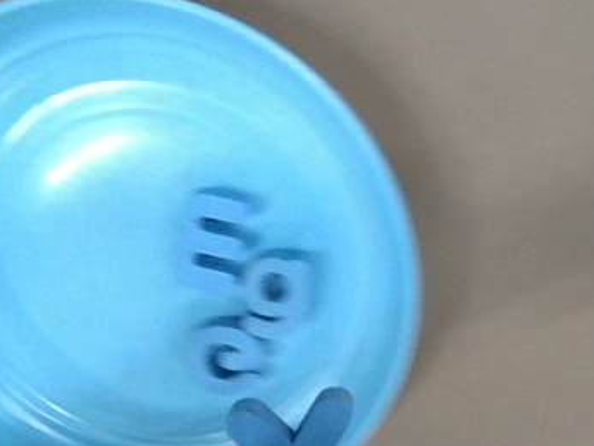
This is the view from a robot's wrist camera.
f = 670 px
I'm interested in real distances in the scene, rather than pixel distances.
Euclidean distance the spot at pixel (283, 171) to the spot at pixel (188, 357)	0.084 meters.
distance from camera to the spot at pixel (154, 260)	0.253 meters.
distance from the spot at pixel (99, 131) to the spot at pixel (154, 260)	0.050 meters.
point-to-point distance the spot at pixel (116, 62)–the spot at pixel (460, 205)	0.128 meters.
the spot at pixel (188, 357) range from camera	0.260 meters.
